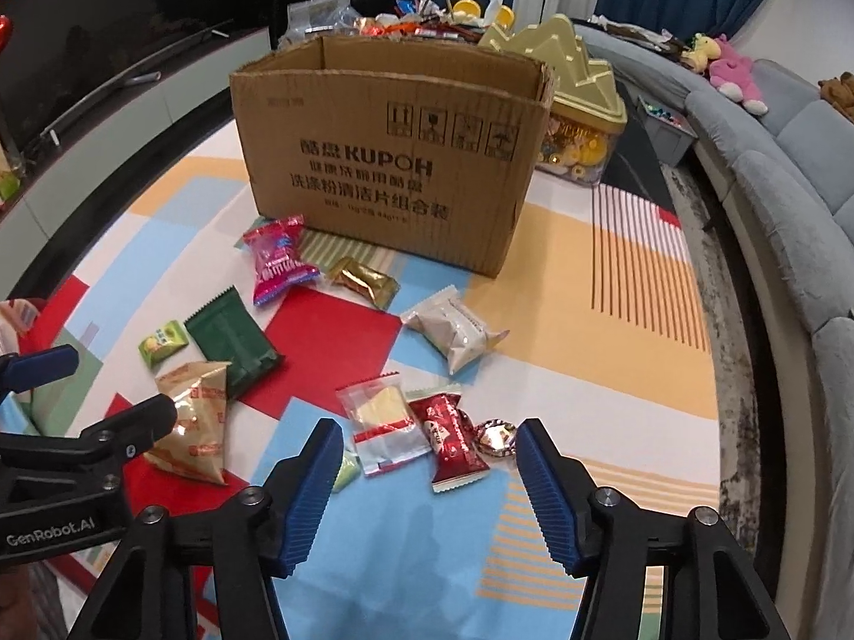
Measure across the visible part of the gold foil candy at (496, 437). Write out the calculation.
Real size: about 2.3 cm
Edges: (496, 419), (496, 457)
Size in pixels = 457 - 419 = 38 px
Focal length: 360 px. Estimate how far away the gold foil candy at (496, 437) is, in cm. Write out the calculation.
Distance = focal length * real size / size in pixels = 360 * 2.3 / 38 = 21.8 cm
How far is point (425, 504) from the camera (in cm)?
20.0
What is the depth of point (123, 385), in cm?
21.8
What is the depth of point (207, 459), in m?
0.181
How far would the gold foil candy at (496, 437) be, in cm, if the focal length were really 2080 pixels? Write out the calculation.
Distance = focal length * real size / size in pixels = 2080 * 2.3 / 38 = 125.9 cm
